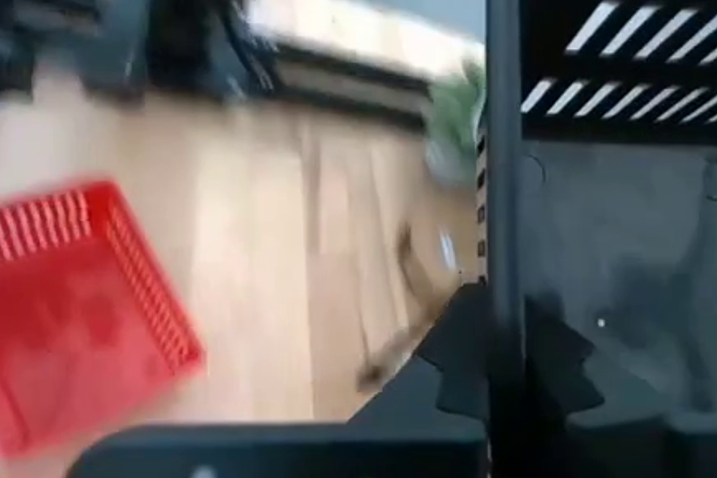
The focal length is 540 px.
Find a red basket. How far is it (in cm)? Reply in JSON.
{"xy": [60, 312], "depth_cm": 36.8}
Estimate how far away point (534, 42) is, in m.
0.121
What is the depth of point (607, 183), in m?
0.158
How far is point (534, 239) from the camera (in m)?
0.151
